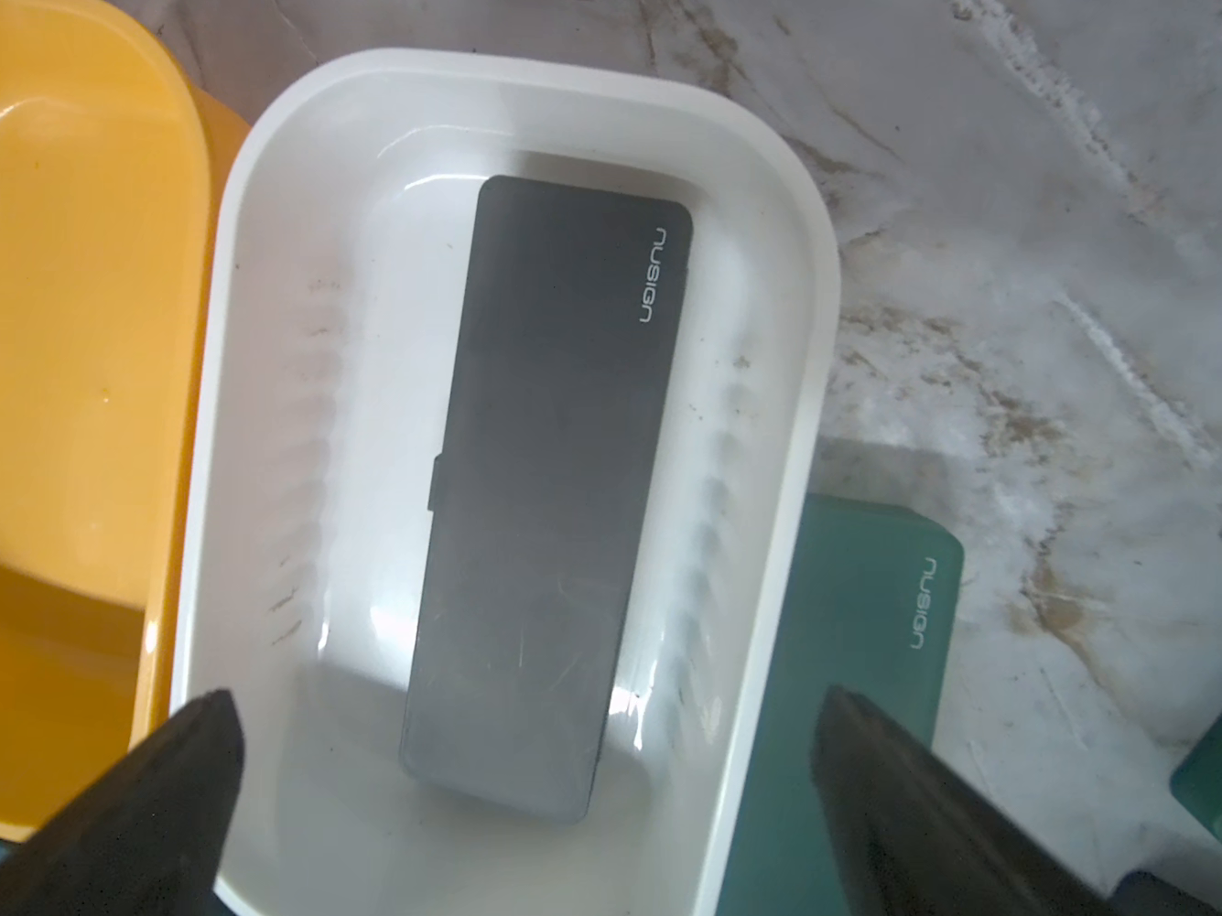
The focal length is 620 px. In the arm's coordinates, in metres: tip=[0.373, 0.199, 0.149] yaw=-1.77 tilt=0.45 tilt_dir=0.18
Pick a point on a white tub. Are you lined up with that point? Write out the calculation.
White tub: pixel (805, 210)
Where the gripper would land: (591, 529)
Error right in the picture ≈ 0.053 m
Error up in the picture ≈ 0.085 m
Picture right, in the arm's axes = (cos(yaw), sin(yaw)) = (cos(-1.77), sin(-1.77)) = (-0.198, -0.980)
Picture up, in the arm's axes = (-sin(yaw), cos(yaw)) = (0.980, -0.198)
Move = error right × picture right + error up × picture up = 0.053 × (-0.198, -0.980) + 0.085 × (0.980, -0.198) = (0.073, -0.069) m
Target = tip + move = (0.373, 0.199) + (0.073, -0.069) = (0.446, 0.130) m
Distance to move = √(0.073² + (-0.069)²) = 0.100 m
Lined up (within 0.02 m)? 0.100 ≥ 0.02, so no
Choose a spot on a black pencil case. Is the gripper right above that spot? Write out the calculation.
Black pencil case: pixel (538, 477)
Where the gripper would land: (591, 529)
Error right in the picture ≈ -0.017 m
Error up in the picture ≈ 0.016 m
Picture right, in the arm's axes = (cos(yaw), sin(yaw)) = (cos(-1.77), sin(-1.77)) = (-0.198, -0.980)
Picture up, in the arm's axes = (-sin(yaw), cos(yaw)) = (0.980, -0.198)
Move = error right × picture right + error up × picture up = -0.017 × (-0.198, -0.980) + 0.016 × (0.980, -0.198) = (0.019, 0.013) m
Target = tip + move = (0.373, 0.199) + (0.019, 0.013) = (0.392, 0.212) m
Distance to move = √(0.019² + 0.013²) = 0.023 m
Lined up (within 0.02 m)? 0.023 ≥ 0.02, so no
